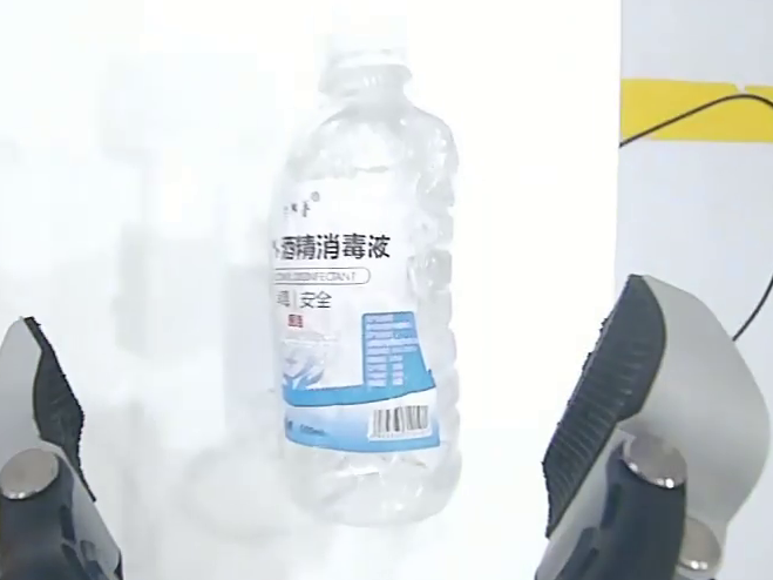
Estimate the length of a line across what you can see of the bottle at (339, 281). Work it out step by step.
Physical span ≈ 6.1 cm
Opposite edges: (273, 282), (449, 280)
Apparent span = sqrt((449 - 273)^2 + (282 - 280)^2) = 176 px
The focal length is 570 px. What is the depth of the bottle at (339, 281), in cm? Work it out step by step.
Distance = focal length * physical span / apparent span = 570 * 6.1 / 176 = 19.8 cm
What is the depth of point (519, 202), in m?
0.255
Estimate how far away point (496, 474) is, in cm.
26.6
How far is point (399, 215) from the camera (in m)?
0.184
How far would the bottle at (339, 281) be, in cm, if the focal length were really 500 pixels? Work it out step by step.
Distance = focal length * physical span / apparent span = 500 * 6.1 / 176 = 17.3 cm
